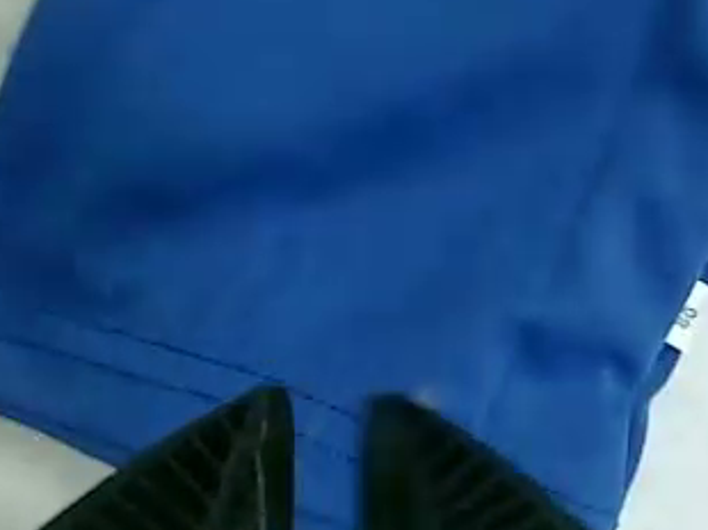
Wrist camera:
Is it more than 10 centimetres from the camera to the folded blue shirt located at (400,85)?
Yes.
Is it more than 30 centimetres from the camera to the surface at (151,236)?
No.
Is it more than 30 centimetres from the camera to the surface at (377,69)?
No.
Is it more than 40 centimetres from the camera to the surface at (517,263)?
No.
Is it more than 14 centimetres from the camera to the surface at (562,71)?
Yes.
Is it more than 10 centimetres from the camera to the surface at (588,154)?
Yes.
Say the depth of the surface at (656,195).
20.3 centimetres.
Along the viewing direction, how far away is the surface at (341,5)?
21.0 centimetres.
